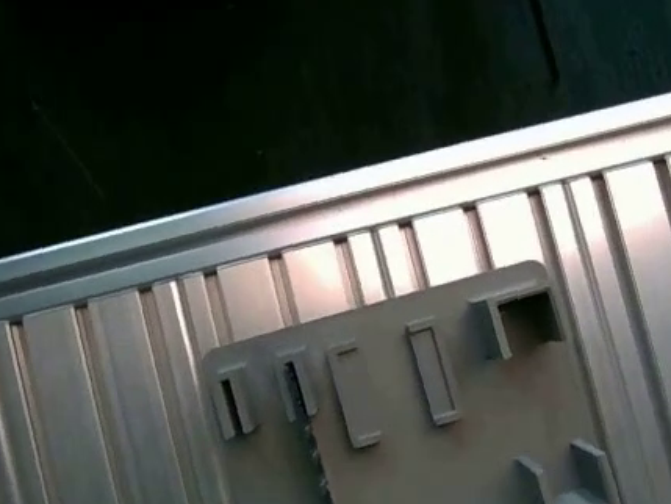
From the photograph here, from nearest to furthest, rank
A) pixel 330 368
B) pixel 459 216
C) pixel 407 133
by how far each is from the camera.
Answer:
pixel 330 368, pixel 459 216, pixel 407 133

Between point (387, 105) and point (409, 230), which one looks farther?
point (387, 105)

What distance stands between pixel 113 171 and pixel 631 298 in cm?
106.2

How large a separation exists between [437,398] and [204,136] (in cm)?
97.7

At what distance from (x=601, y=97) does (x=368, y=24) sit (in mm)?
475

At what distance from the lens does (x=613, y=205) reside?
36.5 centimetres

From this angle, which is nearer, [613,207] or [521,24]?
[613,207]

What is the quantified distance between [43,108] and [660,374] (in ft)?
4.00

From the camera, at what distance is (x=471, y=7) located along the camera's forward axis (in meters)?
1.23

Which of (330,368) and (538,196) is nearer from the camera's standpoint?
(330,368)

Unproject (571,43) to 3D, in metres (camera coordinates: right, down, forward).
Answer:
(0.464, -0.409, 1.216)

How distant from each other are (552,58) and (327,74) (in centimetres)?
43.7

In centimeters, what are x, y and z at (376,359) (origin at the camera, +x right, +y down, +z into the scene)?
(2.4, 6.2, 35.3)

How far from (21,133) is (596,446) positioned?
1.22m

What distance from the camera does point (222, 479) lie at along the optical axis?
35.5 centimetres

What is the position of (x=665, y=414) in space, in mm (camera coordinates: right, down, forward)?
(195, 95, 349)

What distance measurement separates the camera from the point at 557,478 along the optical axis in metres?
0.34

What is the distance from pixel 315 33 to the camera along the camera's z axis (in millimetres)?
1235

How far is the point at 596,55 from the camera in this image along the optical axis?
3.973ft

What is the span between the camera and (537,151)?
37.3 cm

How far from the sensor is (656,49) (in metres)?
1.21

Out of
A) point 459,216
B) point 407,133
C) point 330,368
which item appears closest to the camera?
point 330,368

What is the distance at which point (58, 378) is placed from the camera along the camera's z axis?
1.208 feet
